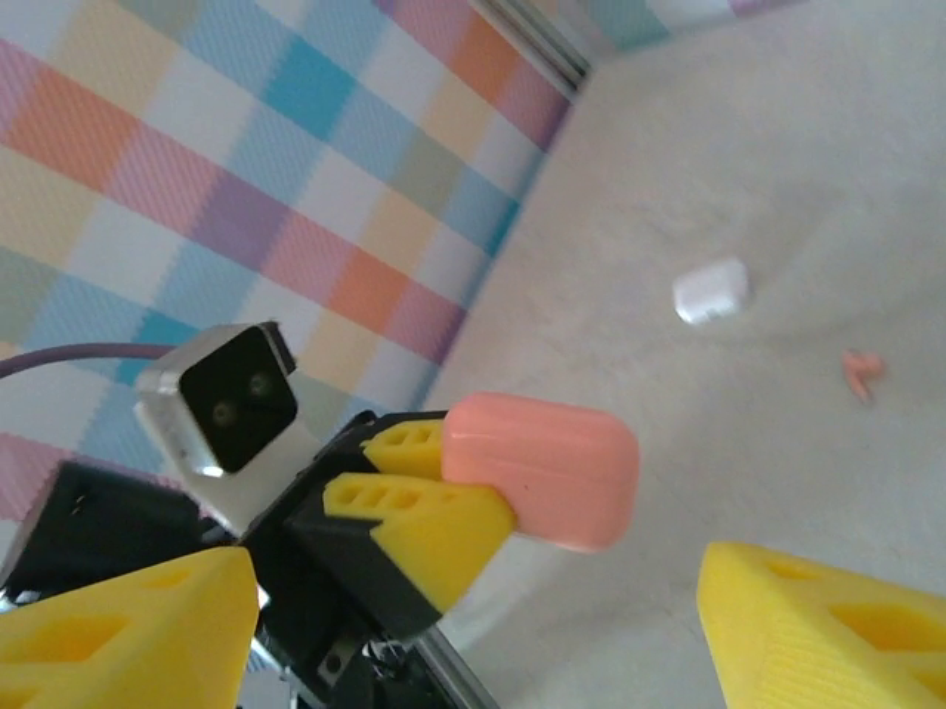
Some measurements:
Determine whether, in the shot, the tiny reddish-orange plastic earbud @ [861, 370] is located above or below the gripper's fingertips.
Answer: above
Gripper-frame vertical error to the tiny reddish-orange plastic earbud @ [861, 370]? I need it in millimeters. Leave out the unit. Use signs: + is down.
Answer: 98
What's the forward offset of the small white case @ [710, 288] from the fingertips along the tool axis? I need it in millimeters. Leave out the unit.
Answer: 376
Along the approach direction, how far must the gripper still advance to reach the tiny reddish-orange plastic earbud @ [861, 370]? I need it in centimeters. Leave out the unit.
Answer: 26.0
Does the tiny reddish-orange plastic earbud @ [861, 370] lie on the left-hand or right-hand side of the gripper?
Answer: right
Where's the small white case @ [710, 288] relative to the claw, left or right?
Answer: right
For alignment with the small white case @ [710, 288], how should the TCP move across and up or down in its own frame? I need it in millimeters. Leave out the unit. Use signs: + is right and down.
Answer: (194, 85)
